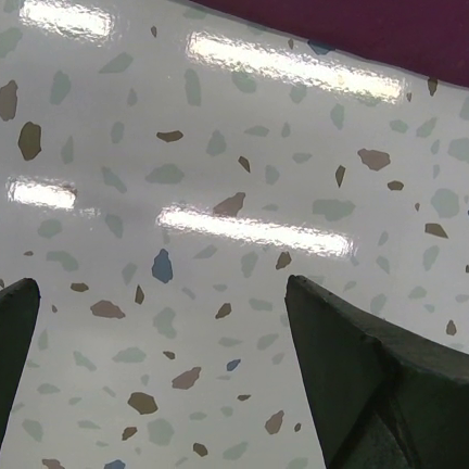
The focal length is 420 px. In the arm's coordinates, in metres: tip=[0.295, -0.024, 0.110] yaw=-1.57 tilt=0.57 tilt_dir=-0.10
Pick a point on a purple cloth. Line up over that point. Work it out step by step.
Purple cloth: at (433, 12)
Where the gripper would land: (158, 208)
Gap right in the image ≈ 0.145 m
Gap up in the image ≈ 0.106 m
Image right, in the arm's axes = (cos(yaw), sin(yaw)) = (cos(-1.57), sin(-1.57)) = (0.001, -1.000)
Image up, in the arm's axes = (-sin(yaw), cos(yaw)) = (1.000, 0.001)
Move = gap right × image right + gap up × image up = 0.145 × (0.001, -1.000) + 0.106 × (1.000, 0.001) = (0.106, -0.145) m
Goal = tip + move = (0.295, -0.024) + (0.106, -0.145) = (0.401, -0.169) m
Distance to move = √(0.106² + (-0.145)²) = 0.180 m
Lined up already (within 0.02 m)? 0.180 ≥ 0.02, so no
